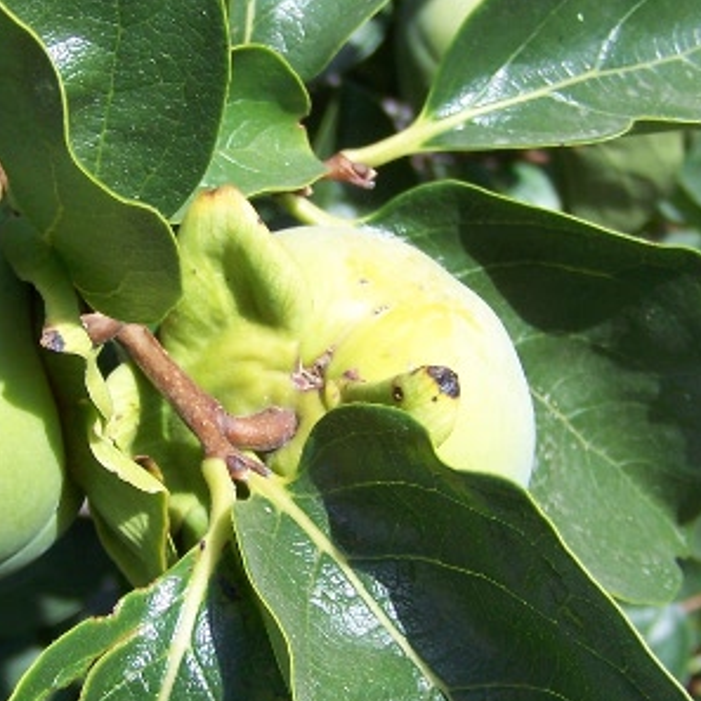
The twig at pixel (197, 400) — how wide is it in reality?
0.005 m
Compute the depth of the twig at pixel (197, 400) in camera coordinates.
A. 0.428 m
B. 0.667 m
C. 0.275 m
C.
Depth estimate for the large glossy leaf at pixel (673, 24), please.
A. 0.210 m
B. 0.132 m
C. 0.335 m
C.
